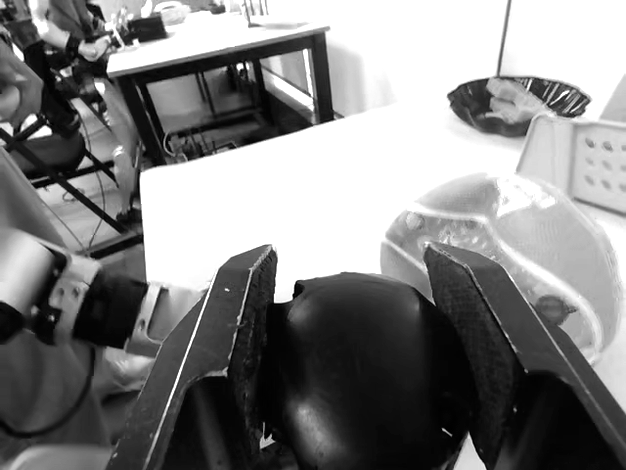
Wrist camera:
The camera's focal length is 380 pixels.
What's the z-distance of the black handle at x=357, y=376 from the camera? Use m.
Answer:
Approximately 0.066 metres.
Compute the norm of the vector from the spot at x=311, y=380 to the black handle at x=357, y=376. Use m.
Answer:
Approximately 0.008 metres.
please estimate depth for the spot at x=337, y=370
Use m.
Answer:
Approximately 0.068 metres.
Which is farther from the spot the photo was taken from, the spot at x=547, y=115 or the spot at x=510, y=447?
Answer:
The spot at x=547, y=115.
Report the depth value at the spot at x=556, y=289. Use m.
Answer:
Approximately 0.231 metres.
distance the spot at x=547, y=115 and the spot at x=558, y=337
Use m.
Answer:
Approximately 0.480 metres.
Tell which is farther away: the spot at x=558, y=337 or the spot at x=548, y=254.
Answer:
The spot at x=548, y=254.
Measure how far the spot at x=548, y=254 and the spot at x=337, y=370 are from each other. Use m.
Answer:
Approximately 0.224 metres.
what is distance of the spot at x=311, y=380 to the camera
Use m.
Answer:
Approximately 0.068 metres.
